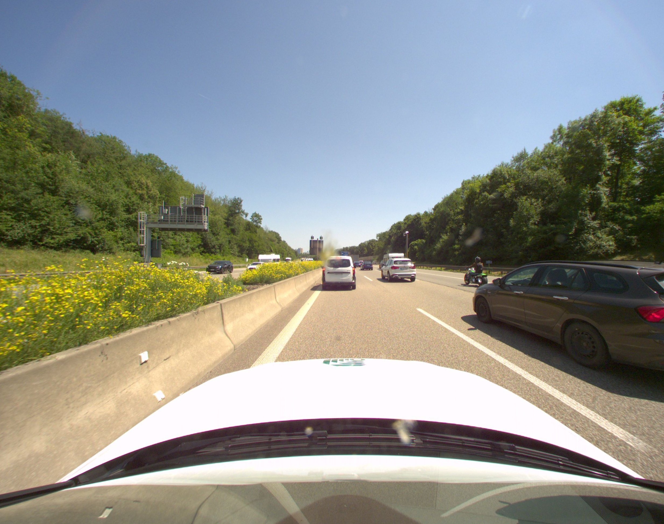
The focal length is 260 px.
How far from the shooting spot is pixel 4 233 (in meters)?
25.9

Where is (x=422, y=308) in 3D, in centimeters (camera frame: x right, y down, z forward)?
(281, 143, 801)

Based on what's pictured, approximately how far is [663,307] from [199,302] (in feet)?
18.8

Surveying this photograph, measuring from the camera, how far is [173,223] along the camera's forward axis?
3550 cm

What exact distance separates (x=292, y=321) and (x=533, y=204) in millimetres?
34448

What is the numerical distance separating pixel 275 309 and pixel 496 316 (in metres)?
5.53

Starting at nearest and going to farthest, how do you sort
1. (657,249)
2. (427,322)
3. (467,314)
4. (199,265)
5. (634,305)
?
(634,305) < (427,322) < (467,314) < (657,249) < (199,265)

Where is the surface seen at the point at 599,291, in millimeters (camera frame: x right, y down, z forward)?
(3703, 410, 3490)

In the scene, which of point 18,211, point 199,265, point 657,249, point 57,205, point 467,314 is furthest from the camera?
point 199,265

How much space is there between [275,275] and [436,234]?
56874mm

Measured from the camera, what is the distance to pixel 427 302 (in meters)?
9.19

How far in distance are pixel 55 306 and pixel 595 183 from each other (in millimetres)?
39312

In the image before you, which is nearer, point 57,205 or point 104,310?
point 104,310

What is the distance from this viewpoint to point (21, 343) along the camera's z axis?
1.90 metres

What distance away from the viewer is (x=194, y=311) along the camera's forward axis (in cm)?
380

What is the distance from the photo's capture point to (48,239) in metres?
27.9

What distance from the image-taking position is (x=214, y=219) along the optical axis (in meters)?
67.7

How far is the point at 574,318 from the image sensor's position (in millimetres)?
3704

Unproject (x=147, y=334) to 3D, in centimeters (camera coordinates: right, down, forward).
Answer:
(-197, 76, 285)

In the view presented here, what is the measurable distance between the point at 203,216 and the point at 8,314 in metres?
37.2

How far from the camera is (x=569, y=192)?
82.4ft

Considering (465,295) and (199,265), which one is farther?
(199,265)

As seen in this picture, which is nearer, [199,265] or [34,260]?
[34,260]
